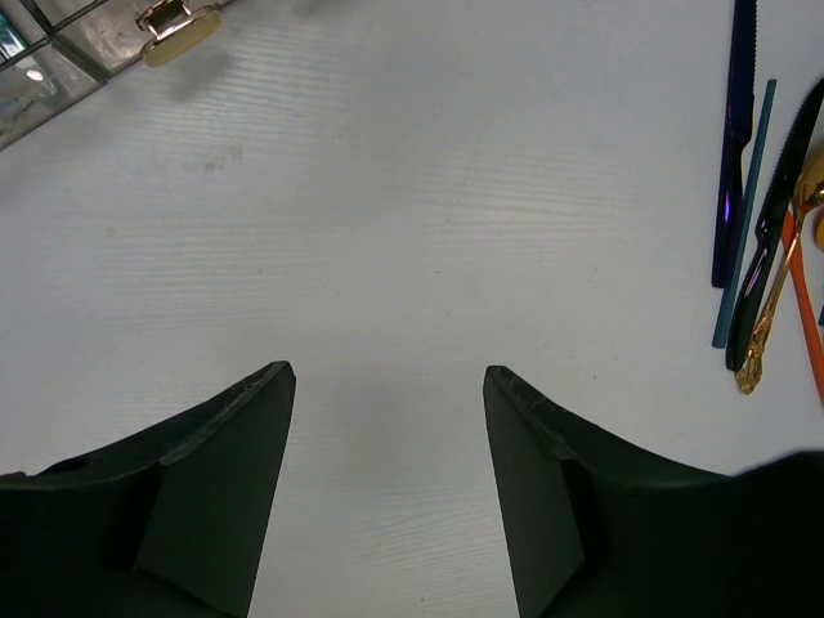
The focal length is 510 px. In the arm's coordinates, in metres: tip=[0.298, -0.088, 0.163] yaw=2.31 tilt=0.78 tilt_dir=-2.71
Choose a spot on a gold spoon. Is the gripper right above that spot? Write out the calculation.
Gold spoon: pixel (751, 376)
Going straight down, the gripper lands at: (325, 310)
Gap right in the picture ≈ 0.316 m
Gap up in the picture ≈ -0.061 m
Picture right, in the arm's axes = (cos(yaw), sin(yaw)) = (cos(2.31), sin(2.31)) = (-0.674, 0.739)
Picture up, in the arm's axes = (-sin(yaw), cos(yaw)) = (-0.739, -0.674)
Move = gap right × picture right + gap up × picture up = 0.316 × (-0.674, 0.739) + (-0.061) × (-0.739, -0.674) = (-0.168, 0.275) m
Target = tip + move = (0.298, -0.088) + (-0.168, 0.275) = (0.130, 0.187) m
Distance to move = √((-0.168)² + 0.275²) = 0.322 m
Lined up (within 0.02 m)? 0.322 ≥ 0.02, so no
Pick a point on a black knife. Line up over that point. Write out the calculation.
Black knife: pixel (770, 219)
Going straight down, the gripper lands at: (325, 310)
Gap right in the picture ≈ 0.313 m
Gap up in the picture ≈ 0.056 m
Picture right, in the arm's axes = (cos(yaw), sin(yaw)) = (cos(2.31), sin(2.31)) = (-0.674, 0.739)
Picture up, in the arm's axes = (-sin(yaw), cos(yaw)) = (-0.739, -0.674)
Move = gap right × picture right + gap up × picture up = 0.313 × (-0.674, 0.739) + 0.056 × (-0.739, -0.674) = (-0.252, 0.194) m
Target = tip + move = (0.298, -0.088) + (-0.252, 0.194) = (0.046, 0.106) m
Distance to move = √((-0.252)² + 0.194²) = 0.318 m
Lined up before moving (within 0.02 m)? 0.318 ≥ 0.02, so no
